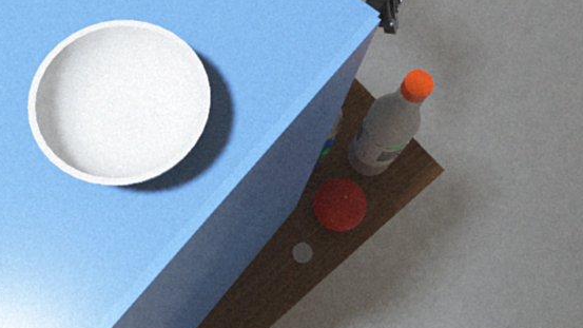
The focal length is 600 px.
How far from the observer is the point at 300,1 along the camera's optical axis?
0.342 metres

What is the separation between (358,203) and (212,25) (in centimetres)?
44.8

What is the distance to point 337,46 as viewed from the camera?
33.5 centimetres

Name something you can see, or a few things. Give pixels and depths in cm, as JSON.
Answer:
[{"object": "coin", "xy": [302, 252], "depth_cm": 77.2}, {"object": "bowl", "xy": [119, 102], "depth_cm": 30.8}, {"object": "bottle", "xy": [389, 124], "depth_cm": 66.6}]

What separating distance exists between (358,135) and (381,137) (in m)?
0.062

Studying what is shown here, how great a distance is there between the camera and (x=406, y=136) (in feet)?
2.229

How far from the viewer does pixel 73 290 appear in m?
0.282

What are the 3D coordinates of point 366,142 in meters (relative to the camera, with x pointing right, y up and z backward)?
(0.091, 0.026, -0.727)

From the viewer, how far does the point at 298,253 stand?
771 mm

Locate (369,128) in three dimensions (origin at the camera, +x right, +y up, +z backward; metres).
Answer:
(0.091, 0.042, -0.697)

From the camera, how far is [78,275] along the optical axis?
284mm

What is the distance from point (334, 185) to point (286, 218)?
8.5 centimetres

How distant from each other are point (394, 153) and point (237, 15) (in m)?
0.430

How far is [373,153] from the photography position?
0.735 meters

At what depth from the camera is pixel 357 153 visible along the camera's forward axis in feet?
2.526
